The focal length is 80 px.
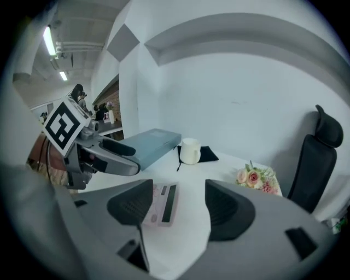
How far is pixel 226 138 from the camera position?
0.447 metres

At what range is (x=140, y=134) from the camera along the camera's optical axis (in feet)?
1.687

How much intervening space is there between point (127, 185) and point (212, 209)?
91 millimetres

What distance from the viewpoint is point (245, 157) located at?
402 millimetres

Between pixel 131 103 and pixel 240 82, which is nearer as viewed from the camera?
pixel 240 82

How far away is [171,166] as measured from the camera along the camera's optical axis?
0.344 m

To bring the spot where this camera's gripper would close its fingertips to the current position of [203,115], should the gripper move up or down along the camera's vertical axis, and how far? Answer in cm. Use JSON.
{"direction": "up", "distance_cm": 20.0}

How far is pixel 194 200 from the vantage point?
20.8 cm

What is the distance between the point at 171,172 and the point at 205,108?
0.408 meters

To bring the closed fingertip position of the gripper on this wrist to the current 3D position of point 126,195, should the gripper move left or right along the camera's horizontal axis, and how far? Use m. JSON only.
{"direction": "left", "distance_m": 0.030}

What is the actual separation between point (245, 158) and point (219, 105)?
348 mm

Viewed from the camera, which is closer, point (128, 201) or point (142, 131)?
point (128, 201)

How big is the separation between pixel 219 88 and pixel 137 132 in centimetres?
64.4

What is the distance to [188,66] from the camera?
434mm

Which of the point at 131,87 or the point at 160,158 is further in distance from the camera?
the point at 131,87

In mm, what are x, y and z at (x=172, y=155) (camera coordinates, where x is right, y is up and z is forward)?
(-23, -87, 414)

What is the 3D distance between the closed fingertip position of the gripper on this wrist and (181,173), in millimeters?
218

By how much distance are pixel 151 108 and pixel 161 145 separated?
0.397 meters

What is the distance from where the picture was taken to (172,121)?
2.098 ft

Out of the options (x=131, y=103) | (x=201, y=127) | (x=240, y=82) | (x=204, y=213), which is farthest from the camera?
(x=131, y=103)

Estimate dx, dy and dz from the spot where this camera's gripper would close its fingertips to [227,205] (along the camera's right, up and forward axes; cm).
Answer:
(4.8, -0.2, -5.6)

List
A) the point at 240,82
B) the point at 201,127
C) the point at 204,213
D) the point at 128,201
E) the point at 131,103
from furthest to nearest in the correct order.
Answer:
1. the point at 131,103
2. the point at 201,127
3. the point at 240,82
4. the point at 204,213
5. the point at 128,201

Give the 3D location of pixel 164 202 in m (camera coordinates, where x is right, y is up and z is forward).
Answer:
(-0.035, -0.181, 0.199)

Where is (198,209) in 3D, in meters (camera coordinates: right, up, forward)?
(0.057, -0.192, 0.180)

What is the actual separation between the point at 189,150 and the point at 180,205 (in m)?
0.196

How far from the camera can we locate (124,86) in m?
0.599

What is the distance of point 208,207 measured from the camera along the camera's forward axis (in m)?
0.076
